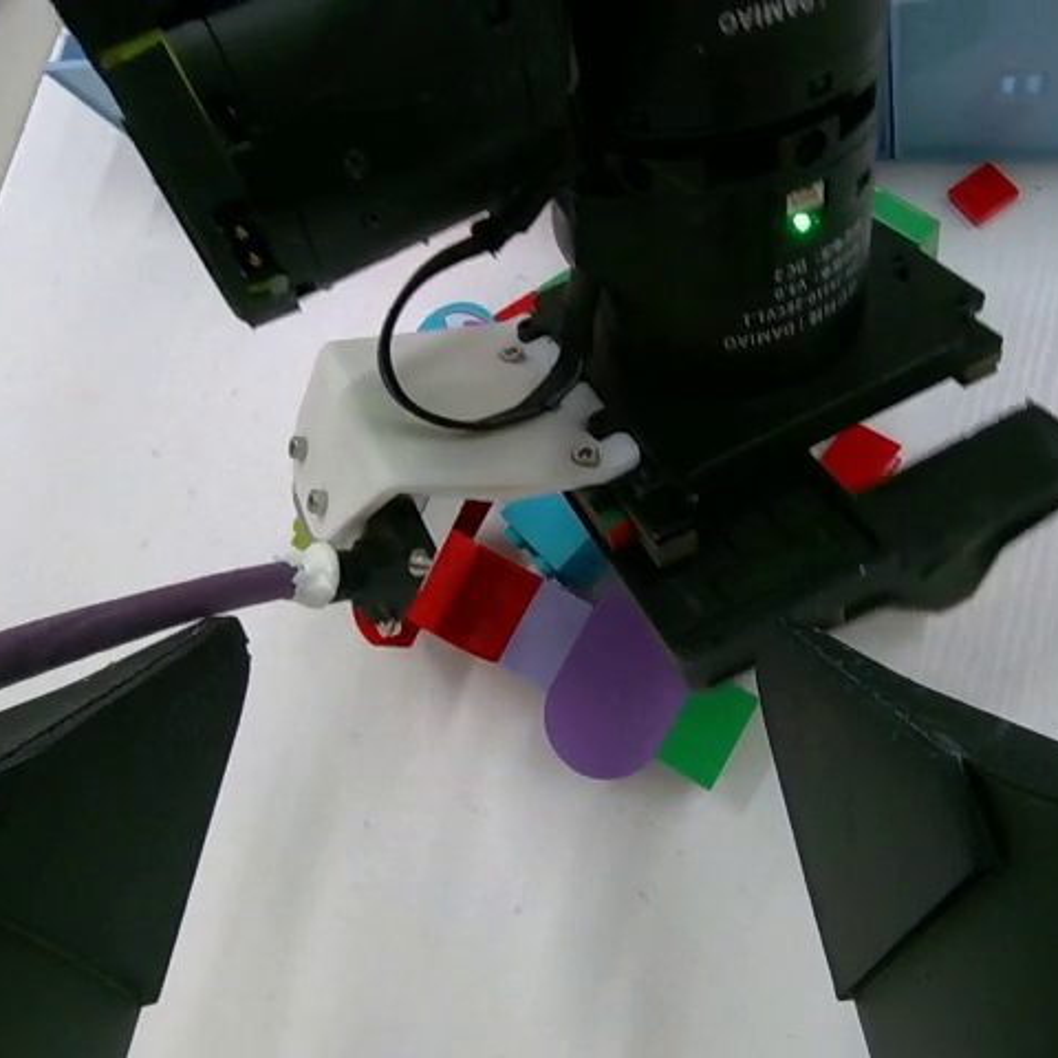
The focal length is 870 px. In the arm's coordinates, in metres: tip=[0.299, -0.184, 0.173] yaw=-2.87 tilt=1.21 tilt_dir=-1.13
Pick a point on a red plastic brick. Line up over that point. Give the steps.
Red plastic brick: pixel (986, 192)
Spot straight below the gripper: (707, 711)
Error right in the image ~ 0.107 m
Error up in the image ~ 0.168 m
Image right, in the arm's axes = (cos(yaw), sin(yaw)) = (cos(-2.87), sin(-2.87)) = (-0.963, -0.268)
Image up, in the arm's axes = (-sin(yaw), cos(yaw)) = (0.268, -0.963)
Move = error right * image right + error up * image up = 0.107 * (-0.963, -0.268) + 0.168 * (0.268, -0.963) = (-0.058, -0.190) m
New position = tip + move = (0.299, -0.184) + (-0.058, -0.190) = (0.241, -0.374) m
Distance to move = sqrt((-0.058)**2 + (-0.190)**2) = 0.199 m
Already lined up (within 0.02 m)? 0.199 >= 0.02, so no
